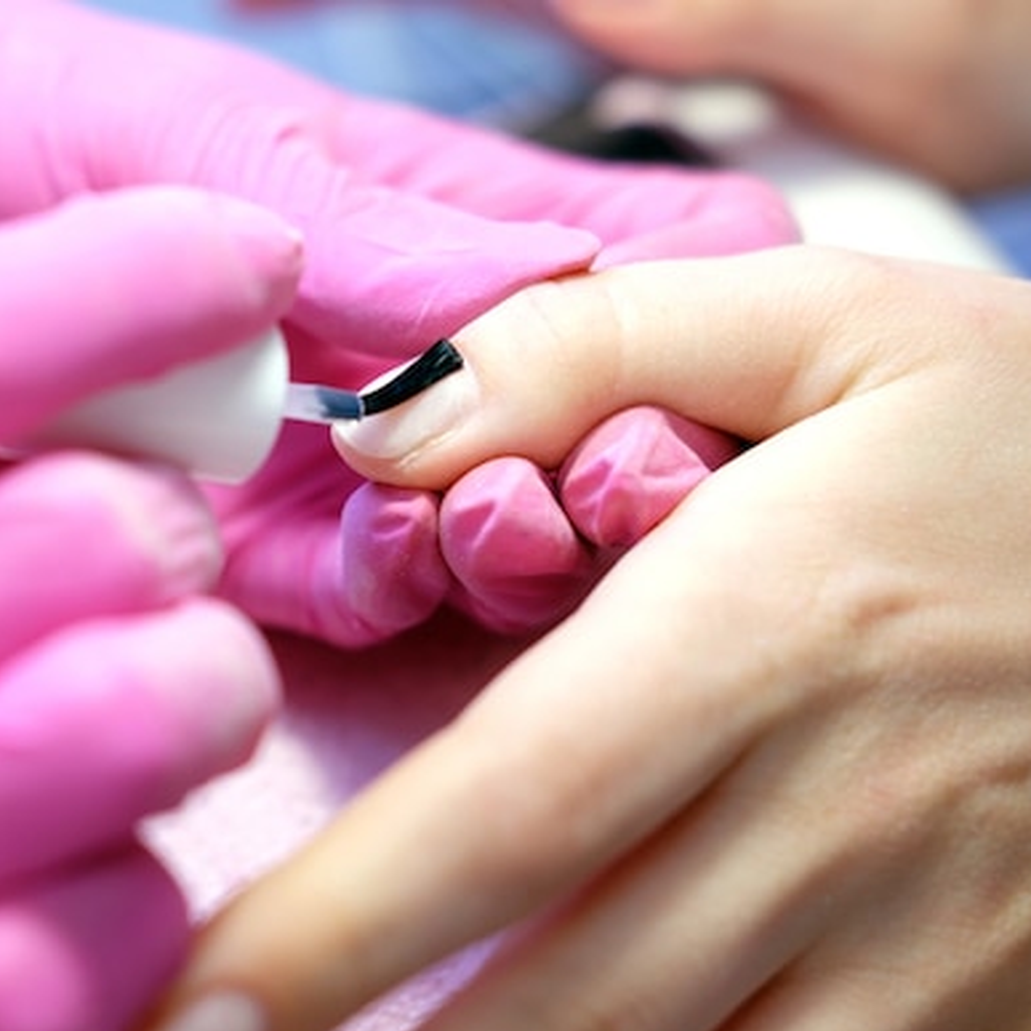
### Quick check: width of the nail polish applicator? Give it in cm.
1.3

